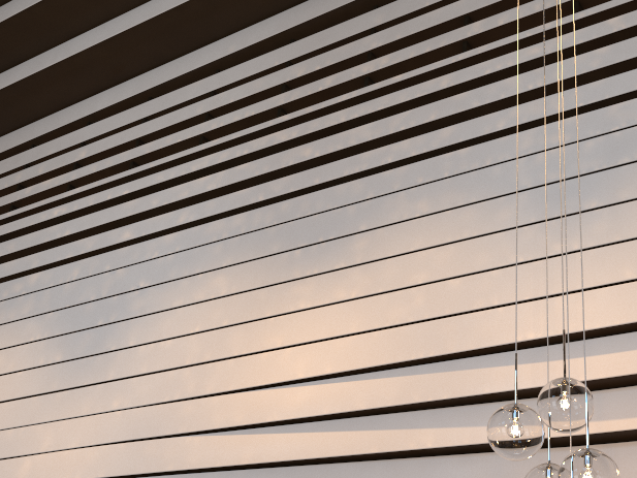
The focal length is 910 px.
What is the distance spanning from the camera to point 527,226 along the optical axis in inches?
149

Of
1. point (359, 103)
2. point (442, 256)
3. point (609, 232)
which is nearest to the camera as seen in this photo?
point (609, 232)

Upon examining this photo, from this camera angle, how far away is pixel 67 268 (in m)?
5.58

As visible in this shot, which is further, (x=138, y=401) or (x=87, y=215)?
(x=87, y=215)

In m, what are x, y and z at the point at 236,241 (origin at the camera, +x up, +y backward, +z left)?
(-0.01, -4.81, 0.42)

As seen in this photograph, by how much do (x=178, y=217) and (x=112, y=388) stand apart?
1032mm

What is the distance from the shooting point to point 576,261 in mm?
3552

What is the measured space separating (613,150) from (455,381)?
1.15 m

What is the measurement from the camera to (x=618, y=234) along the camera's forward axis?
3502mm

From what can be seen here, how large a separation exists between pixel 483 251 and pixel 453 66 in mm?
1196

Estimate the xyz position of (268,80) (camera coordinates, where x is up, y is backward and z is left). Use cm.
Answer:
(94, -550, 29)

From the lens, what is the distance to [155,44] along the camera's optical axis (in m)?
6.08

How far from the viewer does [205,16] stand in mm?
5798

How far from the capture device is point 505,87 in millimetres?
4246

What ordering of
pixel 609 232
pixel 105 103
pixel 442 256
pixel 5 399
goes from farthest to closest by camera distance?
pixel 105 103
pixel 5 399
pixel 442 256
pixel 609 232

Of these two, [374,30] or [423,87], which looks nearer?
[423,87]

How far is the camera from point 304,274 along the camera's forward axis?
440 cm

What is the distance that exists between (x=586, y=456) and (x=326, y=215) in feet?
7.73

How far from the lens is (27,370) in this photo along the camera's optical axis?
5.35 m

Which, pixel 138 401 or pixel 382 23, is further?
pixel 382 23

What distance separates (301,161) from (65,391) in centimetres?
180

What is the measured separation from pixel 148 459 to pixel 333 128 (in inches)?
76.3

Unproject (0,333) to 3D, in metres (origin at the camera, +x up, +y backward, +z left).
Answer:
(-0.58, -5.65, 1.94)
